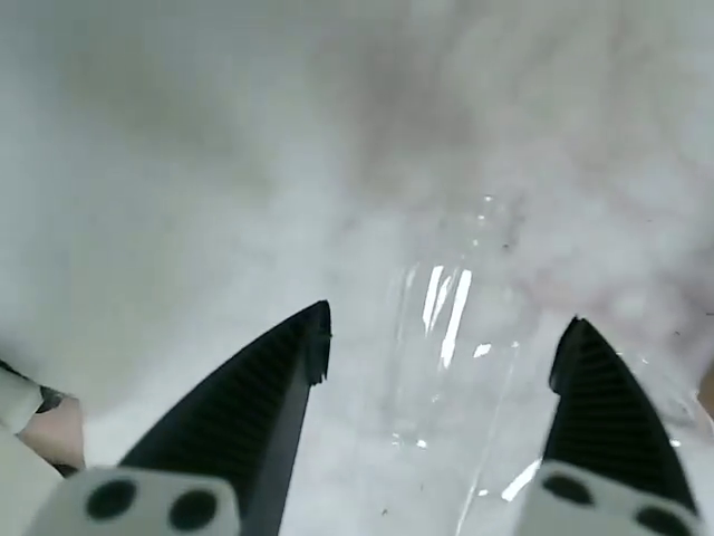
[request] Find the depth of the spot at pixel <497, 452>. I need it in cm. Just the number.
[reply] 18.6
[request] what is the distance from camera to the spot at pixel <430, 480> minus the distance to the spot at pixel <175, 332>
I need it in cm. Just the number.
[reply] 2.7
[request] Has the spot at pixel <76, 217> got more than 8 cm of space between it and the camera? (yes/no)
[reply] yes
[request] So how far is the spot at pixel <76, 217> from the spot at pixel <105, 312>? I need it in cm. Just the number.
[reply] 3.2
